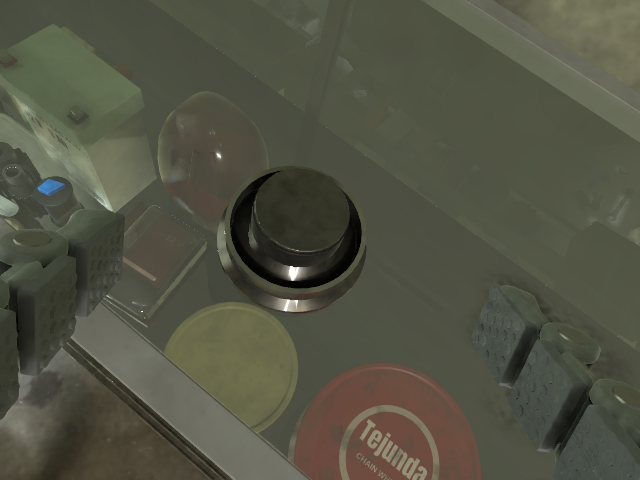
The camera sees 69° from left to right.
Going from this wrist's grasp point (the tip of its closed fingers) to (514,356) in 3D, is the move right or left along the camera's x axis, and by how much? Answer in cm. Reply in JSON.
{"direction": "right", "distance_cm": 5.9}

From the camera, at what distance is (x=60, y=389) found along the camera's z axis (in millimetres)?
1025

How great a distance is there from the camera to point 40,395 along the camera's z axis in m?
1.014

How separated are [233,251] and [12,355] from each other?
0.584 feet

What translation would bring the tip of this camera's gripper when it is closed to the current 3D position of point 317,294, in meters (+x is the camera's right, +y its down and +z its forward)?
(0.002, 0.019, 0.121)

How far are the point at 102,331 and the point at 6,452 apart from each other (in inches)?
37.70

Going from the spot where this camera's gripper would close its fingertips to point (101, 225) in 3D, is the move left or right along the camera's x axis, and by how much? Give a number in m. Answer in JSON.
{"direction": "left", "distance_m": 0.057}

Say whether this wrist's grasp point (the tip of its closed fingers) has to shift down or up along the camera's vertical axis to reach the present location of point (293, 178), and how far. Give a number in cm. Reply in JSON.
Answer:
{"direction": "up", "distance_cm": 4.9}

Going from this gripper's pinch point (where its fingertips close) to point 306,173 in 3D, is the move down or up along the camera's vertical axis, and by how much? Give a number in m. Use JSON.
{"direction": "up", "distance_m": 0.052}

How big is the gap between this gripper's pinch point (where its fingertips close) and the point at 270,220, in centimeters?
11.1

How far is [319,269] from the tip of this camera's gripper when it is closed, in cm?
12.6

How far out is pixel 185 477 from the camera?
996 millimetres

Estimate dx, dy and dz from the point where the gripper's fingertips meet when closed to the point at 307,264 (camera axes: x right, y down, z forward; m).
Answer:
(-0.004, 0.001, 0.116)

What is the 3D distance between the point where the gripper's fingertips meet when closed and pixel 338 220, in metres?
0.117

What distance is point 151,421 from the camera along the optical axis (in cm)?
92.8

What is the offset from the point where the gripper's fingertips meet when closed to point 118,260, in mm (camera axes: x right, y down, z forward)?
(-58, -7, -8)

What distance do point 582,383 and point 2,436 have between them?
3.886 feet

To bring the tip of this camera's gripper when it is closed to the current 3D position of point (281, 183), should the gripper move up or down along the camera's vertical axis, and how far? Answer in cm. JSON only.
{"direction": "up", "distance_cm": 4.5}

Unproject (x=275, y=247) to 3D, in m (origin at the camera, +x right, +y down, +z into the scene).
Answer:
(-0.024, 0.004, 0.252)

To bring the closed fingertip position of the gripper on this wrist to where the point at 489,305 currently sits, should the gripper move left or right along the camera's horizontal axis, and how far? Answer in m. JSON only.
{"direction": "right", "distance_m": 0.058}
